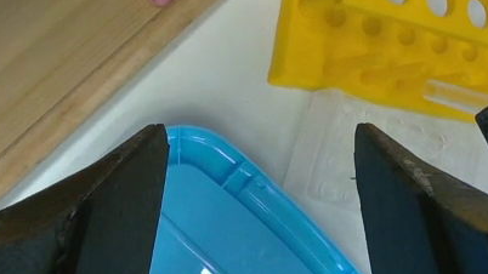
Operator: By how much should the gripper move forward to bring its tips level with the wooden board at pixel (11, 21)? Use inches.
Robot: 4.9 in
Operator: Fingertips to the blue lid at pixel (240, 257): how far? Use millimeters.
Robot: 190 mm
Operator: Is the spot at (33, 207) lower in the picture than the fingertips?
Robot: yes
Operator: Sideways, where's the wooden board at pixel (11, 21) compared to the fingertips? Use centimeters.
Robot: left: 14.9 cm
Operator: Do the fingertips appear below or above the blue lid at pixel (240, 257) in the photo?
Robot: above
